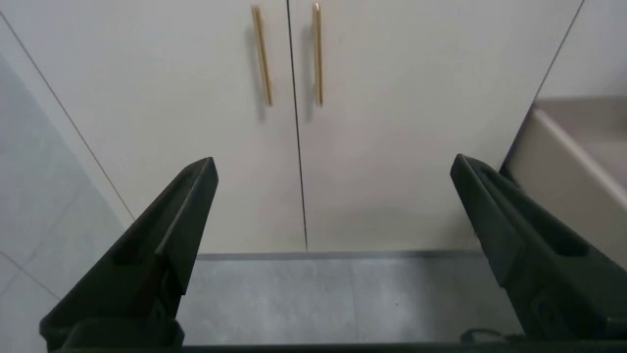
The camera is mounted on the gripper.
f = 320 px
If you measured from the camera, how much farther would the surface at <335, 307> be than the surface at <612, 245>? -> 39.9 centimeters.
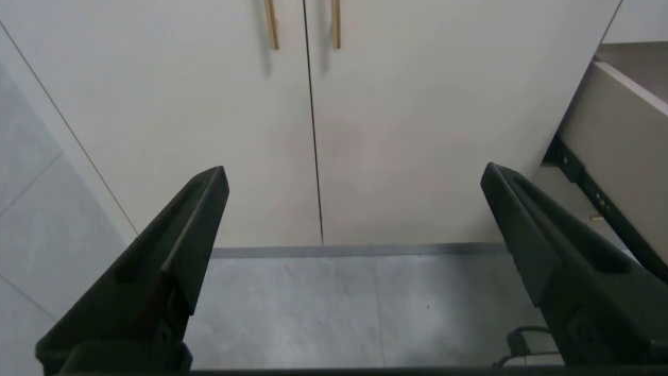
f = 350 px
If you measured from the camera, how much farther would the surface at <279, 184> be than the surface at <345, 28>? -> 18.3 centimeters.
